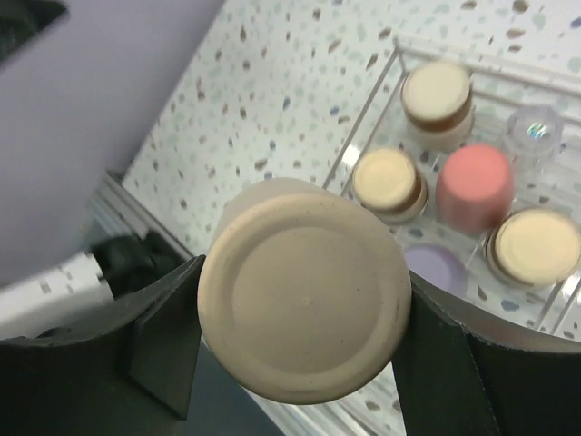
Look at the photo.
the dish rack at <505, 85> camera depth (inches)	17.7
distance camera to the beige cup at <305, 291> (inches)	4.2
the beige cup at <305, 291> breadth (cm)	6.3
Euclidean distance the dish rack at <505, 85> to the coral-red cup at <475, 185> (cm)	23.0
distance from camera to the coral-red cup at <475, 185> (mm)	308
